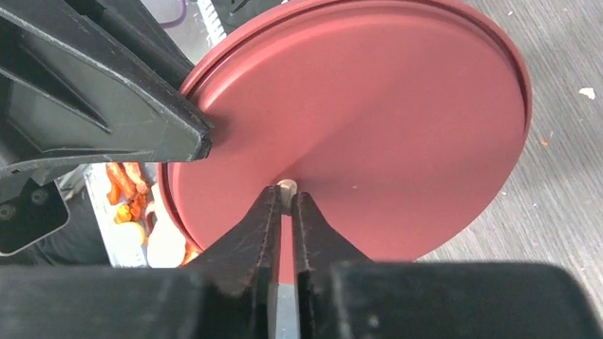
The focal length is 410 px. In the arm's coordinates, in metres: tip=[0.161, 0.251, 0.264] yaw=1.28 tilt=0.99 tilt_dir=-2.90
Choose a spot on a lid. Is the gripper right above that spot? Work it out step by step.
Lid: pixel (362, 92)
Where the gripper would land: (471, 154)
Error right in the image ≈ 0.032 m (measured parallel to the ground, though from here the point appears left of the landing spot)
Error up in the image ≈ 0.038 m
Image right, in the arm's axes = (cos(yaw), sin(yaw)) = (cos(1.28), sin(1.28)) = (0.287, 0.958)
Image up, in the arm's axes = (-sin(yaw), cos(yaw)) = (-0.958, 0.287)
Move = error right × image right + error up × image up = 0.032 × (0.287, 0.958) + 0.038 × (-0.958, 0.287) = (-0.027, 0.042) m
Goal = tip + move = (0.161, 0.251) + (-0.027, 0.042) = (0.134, 0.293) m
Length of the move = √((-0.027)² + 0.042²) = 0.050 m
Lined up (within 0.02 m)? 0.050 ≥ 0.02, so no
